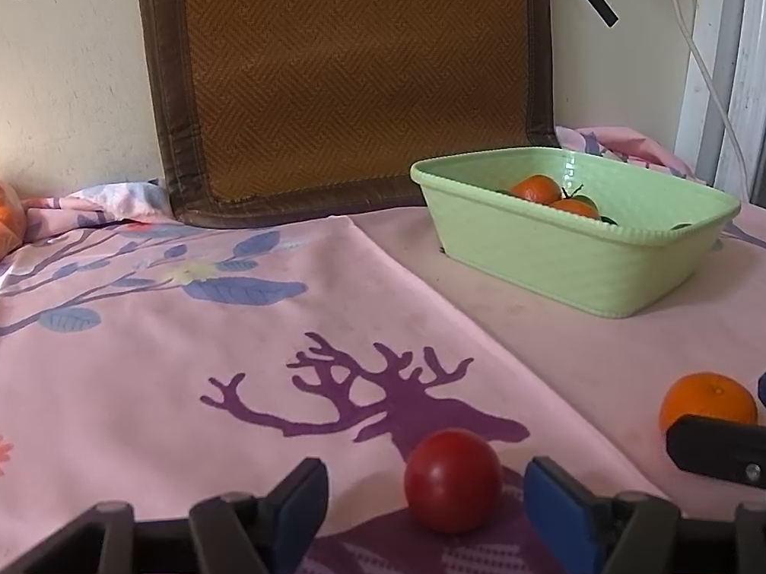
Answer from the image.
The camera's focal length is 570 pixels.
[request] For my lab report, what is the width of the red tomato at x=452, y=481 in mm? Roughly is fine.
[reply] 27 mm
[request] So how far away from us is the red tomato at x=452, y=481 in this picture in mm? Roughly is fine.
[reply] 146 mm
